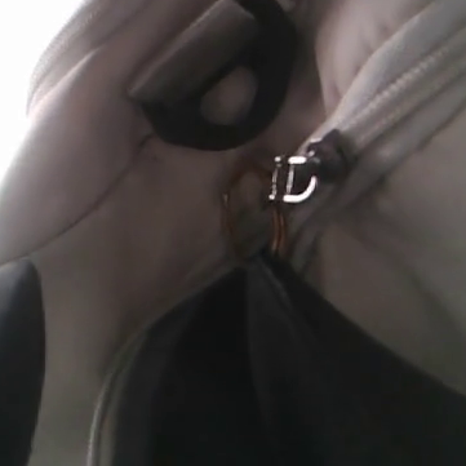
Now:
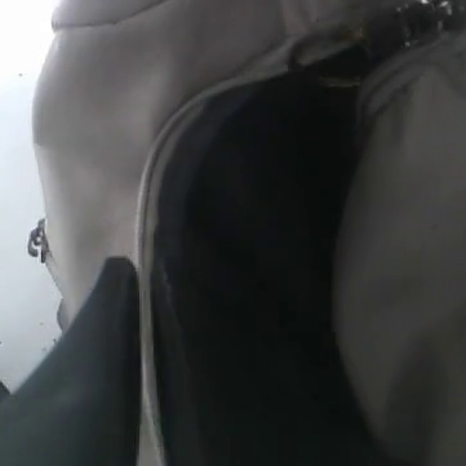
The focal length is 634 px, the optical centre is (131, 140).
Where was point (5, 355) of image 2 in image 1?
out of view
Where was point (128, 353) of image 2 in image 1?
on the gripper
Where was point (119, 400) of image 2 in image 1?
on the gripper
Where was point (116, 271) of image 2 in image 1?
on the gripper
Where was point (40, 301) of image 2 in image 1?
out of view
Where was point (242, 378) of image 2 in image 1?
on the gripper
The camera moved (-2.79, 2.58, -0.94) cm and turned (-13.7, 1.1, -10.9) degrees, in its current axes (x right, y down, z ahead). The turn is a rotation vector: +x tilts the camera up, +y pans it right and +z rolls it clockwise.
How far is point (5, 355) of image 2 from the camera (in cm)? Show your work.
In image 1: out of view, so can't triangulate
Depth by eye: about 40.6 cm
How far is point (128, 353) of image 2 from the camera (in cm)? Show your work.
In image 1: it moves with the camera, so can't triangulate
Depth by eye: about 9.1 cm
